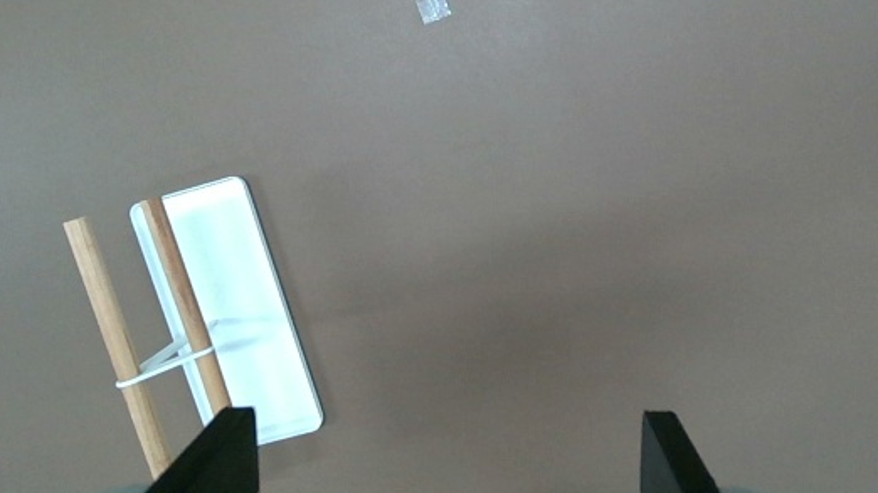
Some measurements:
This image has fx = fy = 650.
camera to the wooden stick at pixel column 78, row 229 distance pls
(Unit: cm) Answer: 39.1 cm
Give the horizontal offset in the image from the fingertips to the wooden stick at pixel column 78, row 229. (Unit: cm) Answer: 24.1 cm to the left
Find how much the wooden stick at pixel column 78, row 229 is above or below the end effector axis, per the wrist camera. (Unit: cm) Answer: 1.1 cm up
